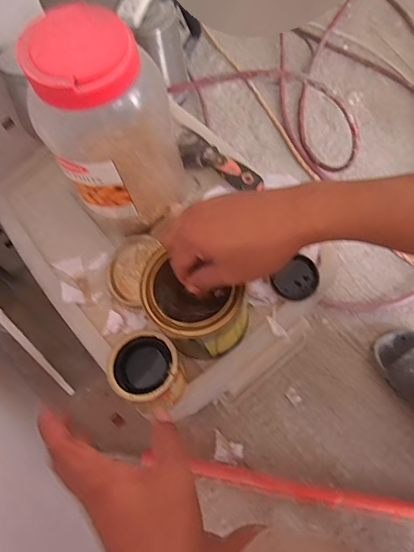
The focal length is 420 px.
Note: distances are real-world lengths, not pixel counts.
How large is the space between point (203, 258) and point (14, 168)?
46.9 cm

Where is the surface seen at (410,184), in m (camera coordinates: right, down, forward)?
(0.146, -0.066, 0.298)

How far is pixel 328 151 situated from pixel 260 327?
580mm

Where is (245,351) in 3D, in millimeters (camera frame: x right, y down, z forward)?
(48, 93, 525)

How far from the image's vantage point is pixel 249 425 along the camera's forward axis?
73.5 centimetres

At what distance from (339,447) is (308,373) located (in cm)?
12.9

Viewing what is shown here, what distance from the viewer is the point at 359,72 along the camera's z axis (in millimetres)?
1022

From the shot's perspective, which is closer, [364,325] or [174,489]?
[174,489]

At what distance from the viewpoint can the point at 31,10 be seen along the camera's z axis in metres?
0.53

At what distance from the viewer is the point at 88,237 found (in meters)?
0.62

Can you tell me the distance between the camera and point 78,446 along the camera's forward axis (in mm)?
312

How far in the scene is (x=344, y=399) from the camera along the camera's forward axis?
737mm

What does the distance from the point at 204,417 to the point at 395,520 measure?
0.33 m

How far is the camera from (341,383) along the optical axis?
748 mm

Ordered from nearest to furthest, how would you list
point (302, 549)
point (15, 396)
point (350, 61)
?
point (302, 549) < point (15, 396) < point (350, 61)

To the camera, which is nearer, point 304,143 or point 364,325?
point 364,325

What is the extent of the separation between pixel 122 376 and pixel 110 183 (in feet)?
0.69

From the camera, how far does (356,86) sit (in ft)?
3.32

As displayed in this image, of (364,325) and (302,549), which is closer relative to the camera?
(302,549)

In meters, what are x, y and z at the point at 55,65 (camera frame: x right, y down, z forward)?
(-0.135, -0.189, 0.373)

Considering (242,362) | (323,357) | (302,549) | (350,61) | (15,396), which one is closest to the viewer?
(302,549)

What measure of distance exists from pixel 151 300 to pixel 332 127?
2.485ft

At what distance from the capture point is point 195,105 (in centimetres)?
101.5
